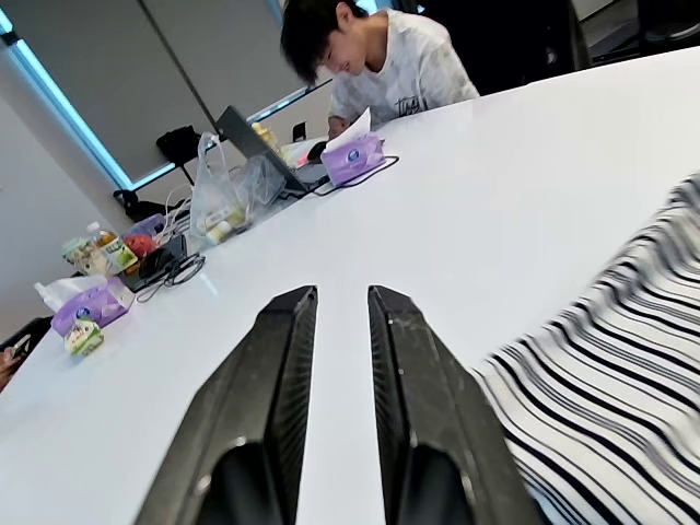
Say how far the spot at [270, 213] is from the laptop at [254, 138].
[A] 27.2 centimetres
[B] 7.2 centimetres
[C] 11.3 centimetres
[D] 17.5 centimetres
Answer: [D]
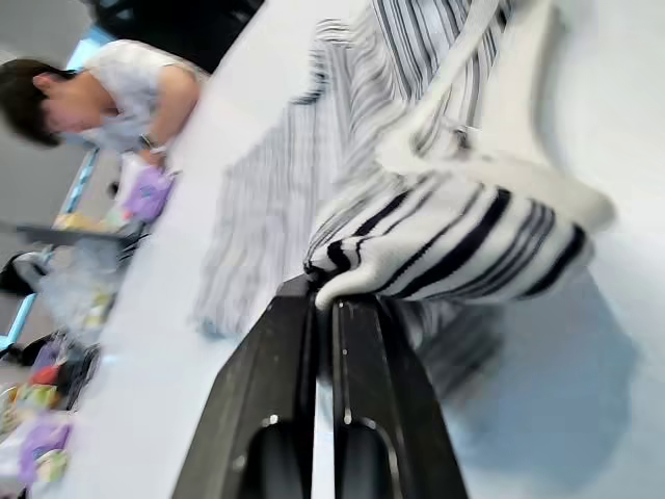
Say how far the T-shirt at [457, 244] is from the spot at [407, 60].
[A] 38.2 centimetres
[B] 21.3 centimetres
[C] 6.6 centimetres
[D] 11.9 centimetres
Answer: [B]
